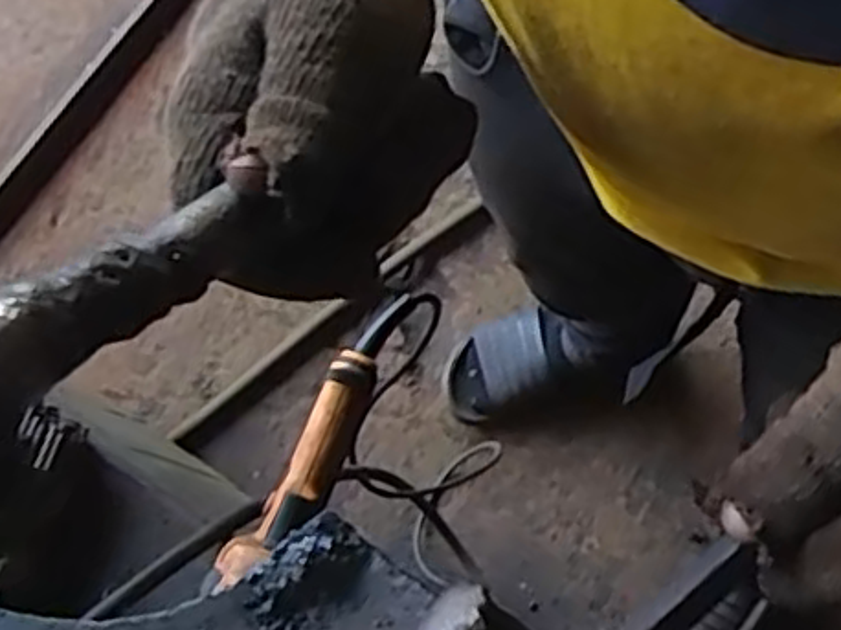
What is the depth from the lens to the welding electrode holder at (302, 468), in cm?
64.1
